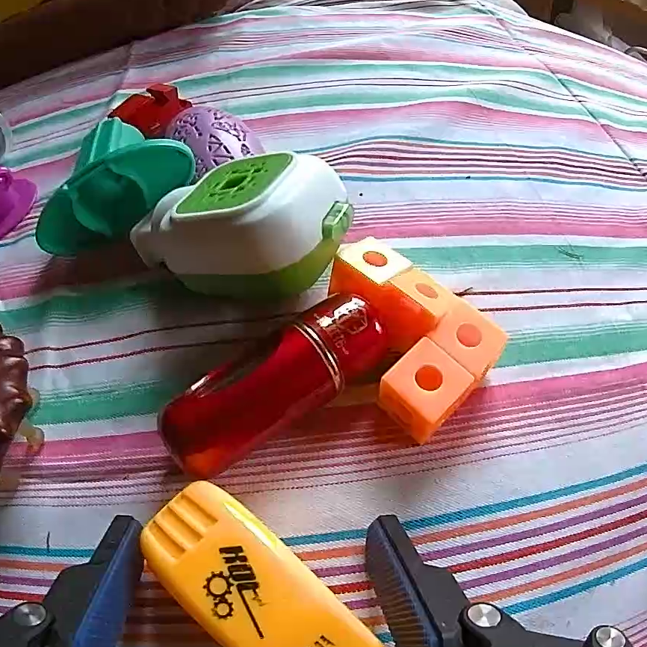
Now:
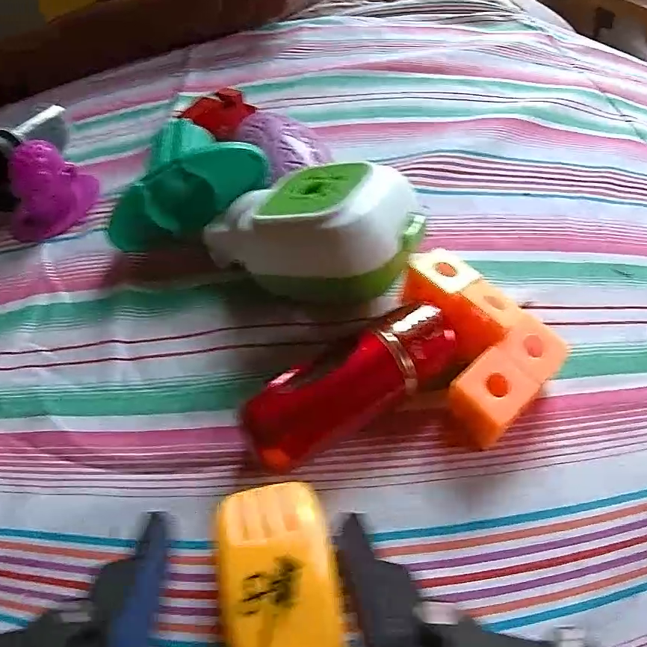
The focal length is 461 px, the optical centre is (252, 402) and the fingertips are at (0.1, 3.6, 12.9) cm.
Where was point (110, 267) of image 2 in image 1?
[42, 272]
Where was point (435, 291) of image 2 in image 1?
[363, 282]
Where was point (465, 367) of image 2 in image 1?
[396, 359]
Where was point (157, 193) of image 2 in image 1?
[84, 195]
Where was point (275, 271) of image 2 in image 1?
[196, 270]
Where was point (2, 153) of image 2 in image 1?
out of view
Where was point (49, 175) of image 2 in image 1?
out of view
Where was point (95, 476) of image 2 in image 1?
[28, 486]
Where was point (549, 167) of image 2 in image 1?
[494, 149]
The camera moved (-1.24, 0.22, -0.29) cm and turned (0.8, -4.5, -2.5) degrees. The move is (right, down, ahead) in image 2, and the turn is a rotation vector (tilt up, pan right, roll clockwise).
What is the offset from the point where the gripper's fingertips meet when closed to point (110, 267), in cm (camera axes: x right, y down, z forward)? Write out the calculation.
Same point in image 1: (42, 272)
Lens distortion: too large to triangulate
Estimated depth ≈ 19.9 cm
Right of the camera ≈ -6.6 cm
Down from the camera ≈ -6.2 cm
From the fingertips = (right, down, depth) − fingertips = (-6.6, -6.2, 19.9) − (0.1, 3.6, 12.9) = (-6.7, -9.8, 7.0) cm
Would the fingertips close on that exact spot? no
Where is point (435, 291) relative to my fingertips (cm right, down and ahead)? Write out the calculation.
Same point in image 1: (363, 282)
Lens distortion: too large to triangulate
Estimated depth ≈ 13.8 cm
Right of the camera ≈ 5.9 cm
Down from the camera ≈ -3.6 cm
From the fingertips = (right, down, depth) − fingertips = (5.9, -3.6, 13.8) − (0.1, 3.6, 12.9) = (5.8, -7.2, 0.9) cm
Would the fingertips close on that exact spot? no
